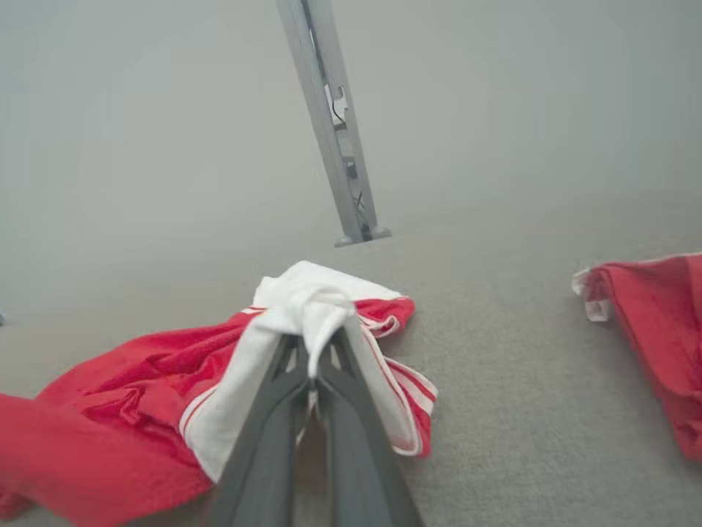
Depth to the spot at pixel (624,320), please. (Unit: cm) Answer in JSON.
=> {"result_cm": 20.9}
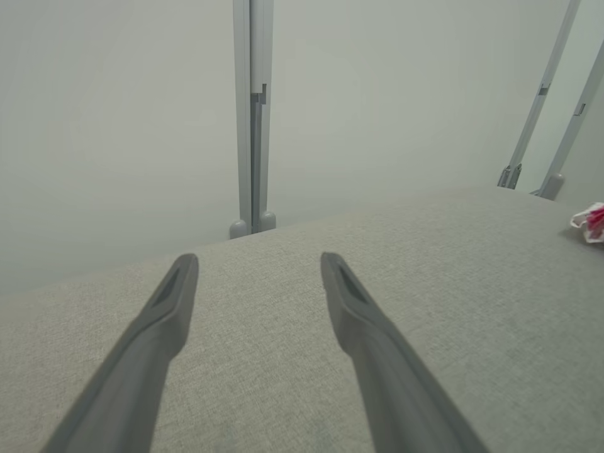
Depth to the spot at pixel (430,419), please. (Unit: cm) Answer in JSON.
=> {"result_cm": 5.5}
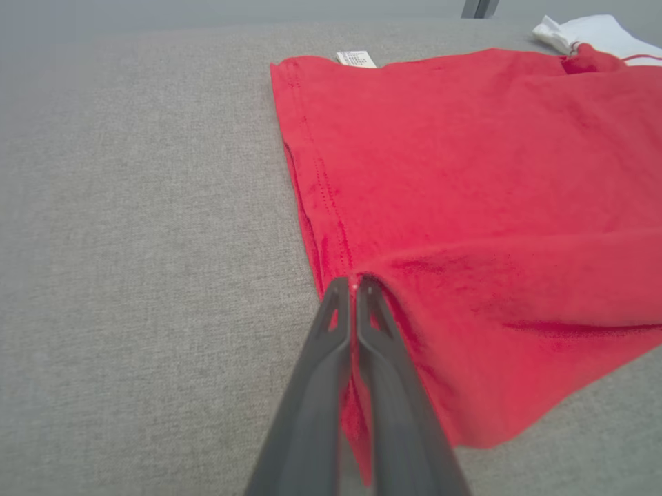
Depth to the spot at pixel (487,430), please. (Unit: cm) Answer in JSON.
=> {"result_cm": 12.4}
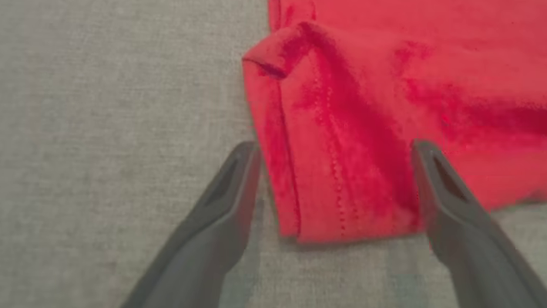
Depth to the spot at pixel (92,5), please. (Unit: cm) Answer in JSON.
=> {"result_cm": 17.8}
